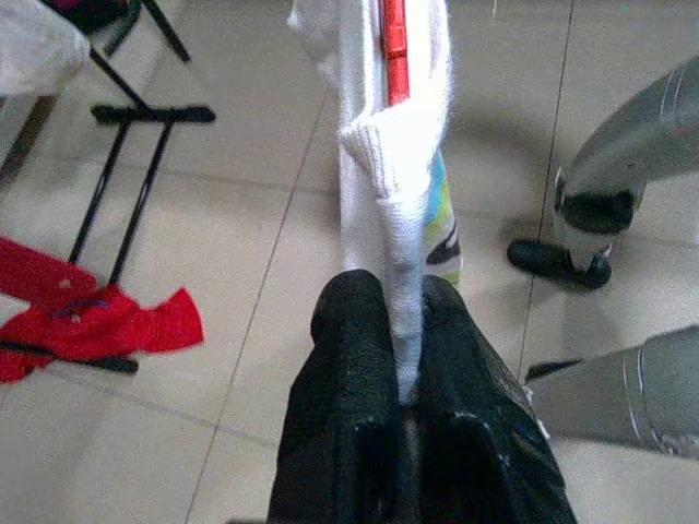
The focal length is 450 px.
please estimate depth for the spot at x=196, y=119
(A) 4.832 m
(B) 1.807 m
(C) 2.955 m
(D) 1.105 m
Answer:
D
Verify: the spot at x=91, y=447 has smaller depth from the camera than the spot at x=157, y=192.
(A) Yes
(B) No
Answer:
A
I'm trying to tell which is farther from the camera, the spot at x=43, y=385 or the spot at x=119, y=179.
(A) the spot at x=43, y=385
(B) the spot at x=119, y=179
Answer:
B
Give me the range from the camera to the spot at x=300, y=187.
(A) 0.239 m
(B) 0.491 m
(C) 0.116 m
(D) 1.009 m
Answer:
D
please estimate depth for the spot at x=163, y=442
(A) 0.869 m
(B) 4.052 m
(C) 1.877 m
Answer:
A
Estimate the distance that separates the spot at x=196, y=119 and the spot at x=91, y=447.
(A) 0.315 m
(B) 0.201 m
(C) 0.778 m
(D) 0.495 m
Answer:
C
